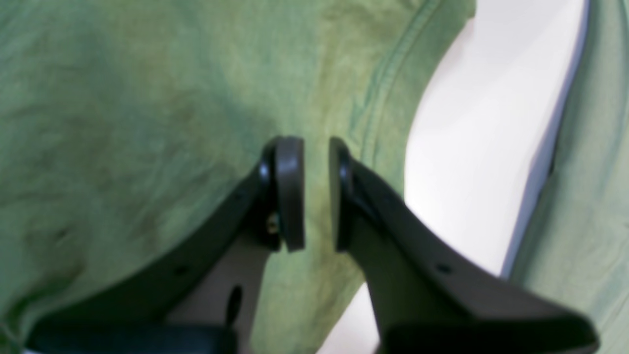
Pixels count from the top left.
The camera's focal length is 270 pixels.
(1) Tell me if the spot at pixel (527,184) is farther away than the spot at pixel (435,21). (Y/N)
Solution: Y
(2) In this picture, how far from the camera is the spot at pixel (82,170)? Give it in inches. No need to be exact. Write numbers in words.
Solution: Five inches
(3) the depth at the spot at pixel (587,39)? Give it in inches. No need to be exact. Write numbers in words.
Solution: Seven inches
(4) Compute the depth of the spot at pixel (231,41) in camera coordinates. Give it in inches. No need to be exact. Write numbers in words.
Solution: Five inches
(5) I'm wondering how far the spot at pixel (435,21) is from the spot at pixel (82,170). Give it in inches. No need to be exact. Write numbers in words.
Solution: Eight inches
(6) Let me know the depth of the spot at pixel (64,79). Give it in inches. No need to be exact. Write numbers in words.
Solution: Five inches
(7) Depth estimate for the spot at pixel (229,37), please. Give it in inches. No need to be exact. Write numbers in words.
Solution: Five inches
